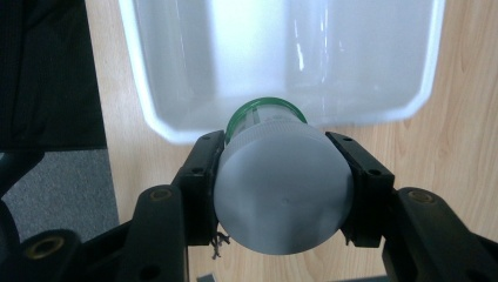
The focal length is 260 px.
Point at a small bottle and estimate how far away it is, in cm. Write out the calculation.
Pixel: (284, 185)
Edges: (220, 164), (351, 194)
Size in the image = sqrt((351 - 220)^2 + (194 - 164)^2) = 134 px
Actual size ≈ 4.0 cm
Distance from the camera = focal length * actual size / size in the image = 260 * 4.0 / 134 = 7.8 cm
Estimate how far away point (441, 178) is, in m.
0.344
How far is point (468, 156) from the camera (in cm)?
34.1
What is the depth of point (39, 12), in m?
0.263
